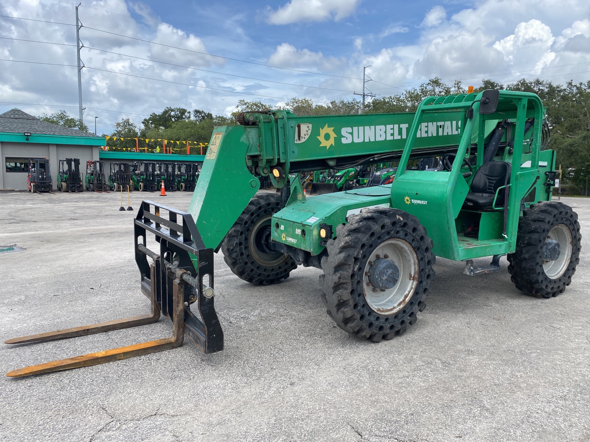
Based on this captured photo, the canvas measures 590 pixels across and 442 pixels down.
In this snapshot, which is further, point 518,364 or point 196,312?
point 196,312

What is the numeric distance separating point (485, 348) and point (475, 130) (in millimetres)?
2861

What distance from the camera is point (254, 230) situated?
6.18 meters

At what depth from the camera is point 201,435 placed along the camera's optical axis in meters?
2.97

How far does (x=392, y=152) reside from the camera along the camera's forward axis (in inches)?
227

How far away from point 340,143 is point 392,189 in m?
0.81

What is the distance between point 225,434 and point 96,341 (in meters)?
2.11

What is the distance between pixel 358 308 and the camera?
426 cm

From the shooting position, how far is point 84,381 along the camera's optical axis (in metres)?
3.66

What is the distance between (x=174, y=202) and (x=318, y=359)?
19.8 meters

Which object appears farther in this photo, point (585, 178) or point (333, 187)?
point (585, 178)

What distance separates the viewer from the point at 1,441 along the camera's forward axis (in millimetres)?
2881

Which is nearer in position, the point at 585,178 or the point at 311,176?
the point at 311,176

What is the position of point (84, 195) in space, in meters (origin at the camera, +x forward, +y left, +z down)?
(27.27, 12.63, -1.54)

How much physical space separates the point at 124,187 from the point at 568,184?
111 feet

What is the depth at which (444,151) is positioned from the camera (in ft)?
19.8

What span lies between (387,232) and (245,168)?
169cm

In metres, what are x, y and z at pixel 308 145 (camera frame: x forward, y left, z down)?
(5.23, -0.15, -0.87)

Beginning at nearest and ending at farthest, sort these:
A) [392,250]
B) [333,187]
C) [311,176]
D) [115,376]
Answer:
[115,376], [392,250], [333,187], [311,176]

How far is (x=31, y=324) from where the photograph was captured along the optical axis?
16.3 ft

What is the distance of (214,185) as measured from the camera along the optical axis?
4840mm

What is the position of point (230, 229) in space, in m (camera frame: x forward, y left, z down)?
(5.69, 0.81, 0.11)

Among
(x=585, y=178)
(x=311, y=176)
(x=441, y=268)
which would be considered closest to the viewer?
(x=441, y=268)
